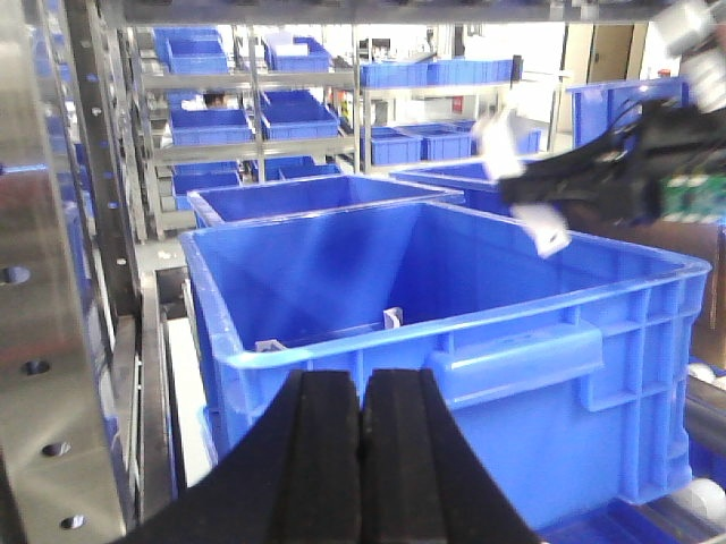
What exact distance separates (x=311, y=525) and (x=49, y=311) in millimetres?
239

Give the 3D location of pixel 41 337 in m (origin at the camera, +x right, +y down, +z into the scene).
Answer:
(-0.149, 0.043, 0.271)

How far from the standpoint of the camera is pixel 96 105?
32.00 inches

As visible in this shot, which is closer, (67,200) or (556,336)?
(67,200)

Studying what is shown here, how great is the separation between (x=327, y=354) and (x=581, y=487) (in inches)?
8.41

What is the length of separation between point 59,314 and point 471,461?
24.4 centimetres

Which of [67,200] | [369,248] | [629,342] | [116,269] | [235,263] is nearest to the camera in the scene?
[67,200]

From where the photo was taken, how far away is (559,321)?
334mm

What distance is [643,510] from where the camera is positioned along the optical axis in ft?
1.298

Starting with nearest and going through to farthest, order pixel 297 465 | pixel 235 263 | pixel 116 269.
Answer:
pixel 297 465, pixel 235 263, pixel 116 269

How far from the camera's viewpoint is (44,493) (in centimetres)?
29.7

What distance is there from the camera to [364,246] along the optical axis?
2.371 ft

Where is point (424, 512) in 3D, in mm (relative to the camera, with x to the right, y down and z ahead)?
(9, 34, 73)

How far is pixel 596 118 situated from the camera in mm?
1239

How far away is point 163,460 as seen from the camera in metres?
0.452

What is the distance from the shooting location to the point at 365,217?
2.338 feet

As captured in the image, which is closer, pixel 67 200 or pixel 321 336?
pixel 67 200

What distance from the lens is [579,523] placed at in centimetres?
38.5

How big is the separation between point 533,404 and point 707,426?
24.7cm

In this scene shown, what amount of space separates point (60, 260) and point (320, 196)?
3.022 feet

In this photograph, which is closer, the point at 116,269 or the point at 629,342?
the point at 629,342

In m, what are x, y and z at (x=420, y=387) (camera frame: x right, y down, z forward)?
(0.012, 0.026, 0.105)

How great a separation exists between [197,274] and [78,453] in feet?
0.607
